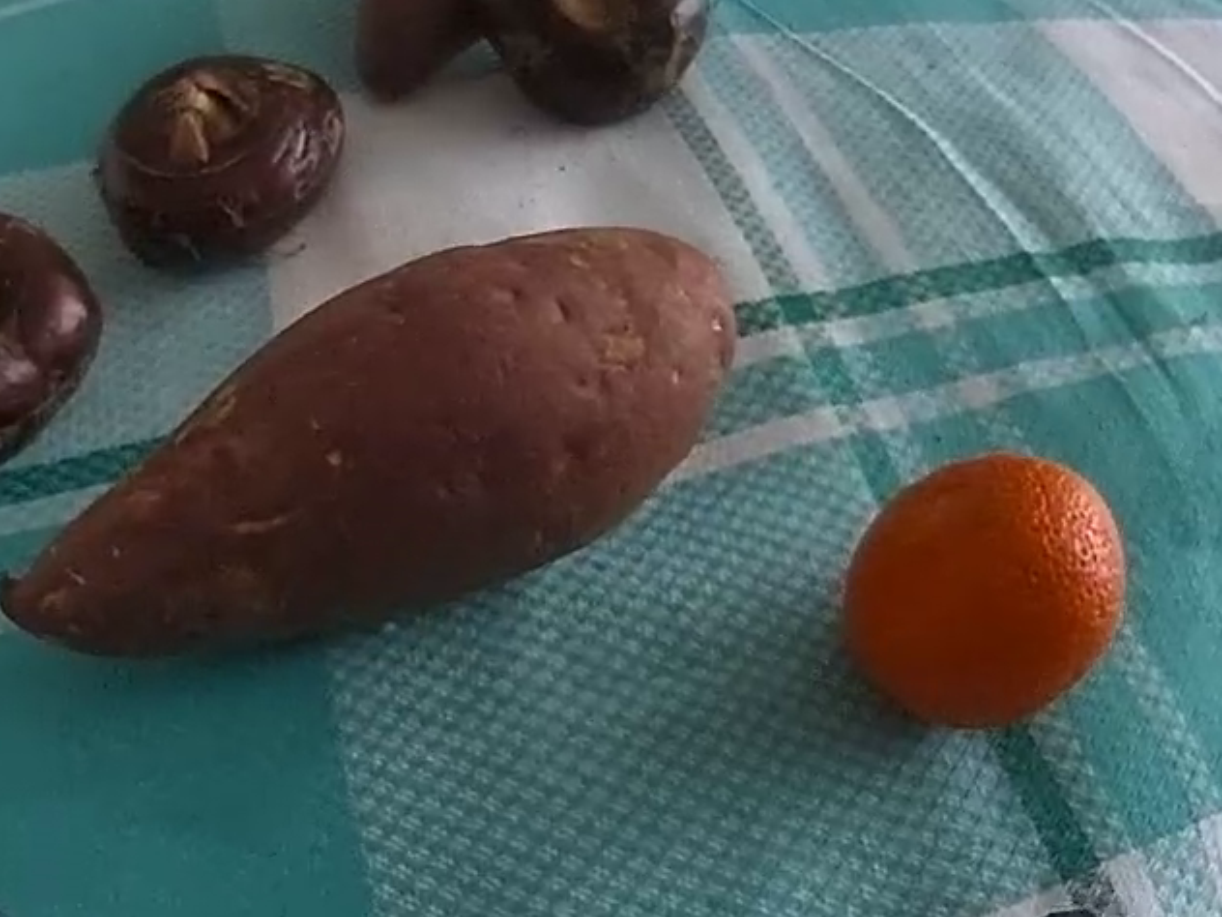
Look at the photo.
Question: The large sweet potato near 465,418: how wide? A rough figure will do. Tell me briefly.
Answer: About 4 cm.

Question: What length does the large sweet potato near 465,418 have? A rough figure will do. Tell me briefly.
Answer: Somewhere around 9 cm.

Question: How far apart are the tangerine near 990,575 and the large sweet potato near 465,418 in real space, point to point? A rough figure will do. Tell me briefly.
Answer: Close to 6 cm.

